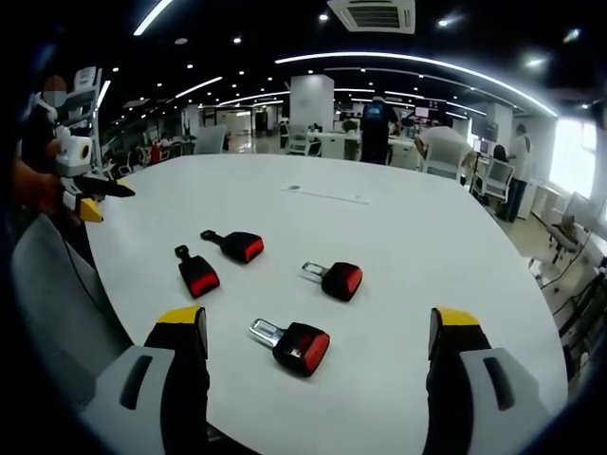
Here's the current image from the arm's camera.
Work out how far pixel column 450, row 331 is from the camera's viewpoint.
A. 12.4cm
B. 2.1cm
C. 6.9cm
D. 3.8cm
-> C
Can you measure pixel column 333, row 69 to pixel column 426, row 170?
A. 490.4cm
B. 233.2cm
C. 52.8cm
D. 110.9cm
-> A
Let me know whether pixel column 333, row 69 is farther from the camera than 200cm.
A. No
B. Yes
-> B
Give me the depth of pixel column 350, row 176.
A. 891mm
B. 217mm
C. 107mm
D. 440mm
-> A
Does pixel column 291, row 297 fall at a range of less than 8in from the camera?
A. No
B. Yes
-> A
